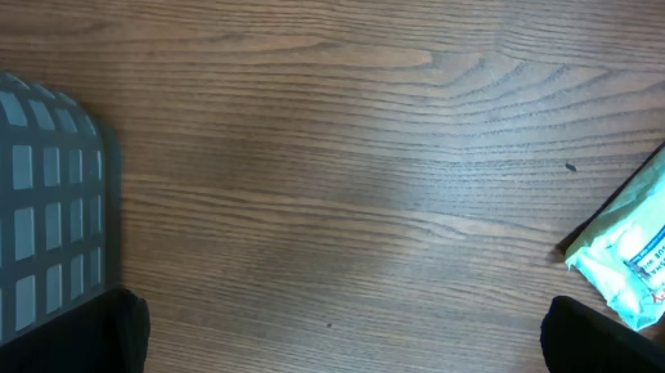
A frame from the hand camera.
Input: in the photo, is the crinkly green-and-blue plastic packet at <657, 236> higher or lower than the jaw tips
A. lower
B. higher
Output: B. higher
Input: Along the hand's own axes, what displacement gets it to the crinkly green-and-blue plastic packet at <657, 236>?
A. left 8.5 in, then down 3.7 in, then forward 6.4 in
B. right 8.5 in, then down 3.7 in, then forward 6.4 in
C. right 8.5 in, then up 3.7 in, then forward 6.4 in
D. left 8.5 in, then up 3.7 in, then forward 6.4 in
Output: B. right 8.5 in, then down 3.7 in, then forward 6.4 in
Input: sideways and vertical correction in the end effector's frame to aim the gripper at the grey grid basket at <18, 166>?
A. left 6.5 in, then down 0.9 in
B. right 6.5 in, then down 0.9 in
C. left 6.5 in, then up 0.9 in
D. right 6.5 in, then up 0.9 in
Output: A. left 6.5 in, then down 0.9 in
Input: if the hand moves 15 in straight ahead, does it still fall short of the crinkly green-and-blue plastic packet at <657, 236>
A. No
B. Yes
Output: A. No
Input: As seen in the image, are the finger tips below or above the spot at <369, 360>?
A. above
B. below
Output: A. above
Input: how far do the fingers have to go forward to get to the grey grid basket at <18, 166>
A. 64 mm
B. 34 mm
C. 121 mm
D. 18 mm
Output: C. 121 mm
